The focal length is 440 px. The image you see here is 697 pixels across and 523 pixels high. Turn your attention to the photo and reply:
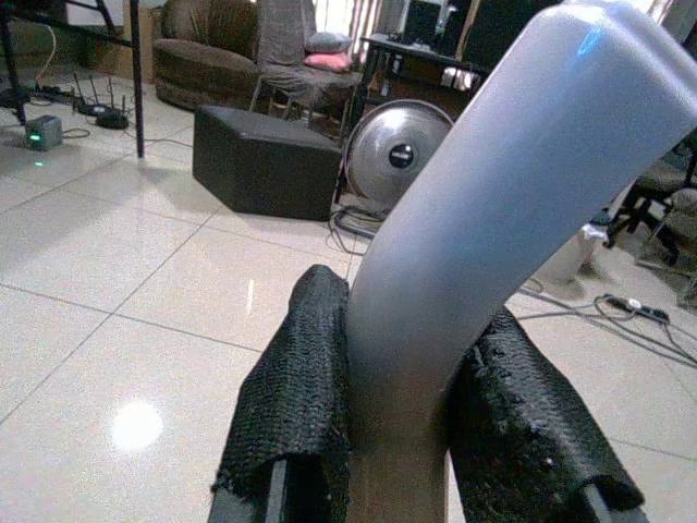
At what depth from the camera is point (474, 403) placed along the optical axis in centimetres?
6.3

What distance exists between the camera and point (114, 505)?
0.65m

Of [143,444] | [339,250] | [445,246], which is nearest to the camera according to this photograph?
[445,246]

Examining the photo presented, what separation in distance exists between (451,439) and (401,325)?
0.02 m

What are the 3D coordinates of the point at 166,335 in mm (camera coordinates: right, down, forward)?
(-400, 169, 960)

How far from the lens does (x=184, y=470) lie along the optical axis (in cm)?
71.9

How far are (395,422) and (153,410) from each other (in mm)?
854

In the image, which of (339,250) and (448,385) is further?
(339,250)

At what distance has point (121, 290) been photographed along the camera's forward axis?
105.1cm

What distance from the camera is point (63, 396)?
2.576 feet

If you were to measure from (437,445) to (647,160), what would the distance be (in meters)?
0.06

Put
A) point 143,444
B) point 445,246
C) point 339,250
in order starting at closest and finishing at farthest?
point 445,246, point 143,444, point 339,250

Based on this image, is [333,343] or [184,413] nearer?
[333,343]

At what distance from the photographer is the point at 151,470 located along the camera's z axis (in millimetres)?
707

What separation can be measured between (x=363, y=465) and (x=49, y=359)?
978 mm

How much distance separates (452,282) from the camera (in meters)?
0.06

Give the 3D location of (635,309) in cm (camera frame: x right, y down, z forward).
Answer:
(99.0, 18.1, 152.2)

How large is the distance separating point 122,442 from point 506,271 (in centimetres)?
84.2

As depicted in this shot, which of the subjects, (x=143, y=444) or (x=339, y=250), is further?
(x=339, y=250)

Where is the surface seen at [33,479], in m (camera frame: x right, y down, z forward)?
(-0.472, 0.332, 0.659)

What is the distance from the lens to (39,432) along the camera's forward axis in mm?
721

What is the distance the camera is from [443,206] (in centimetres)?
6.2

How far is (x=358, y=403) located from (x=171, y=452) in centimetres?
79.2
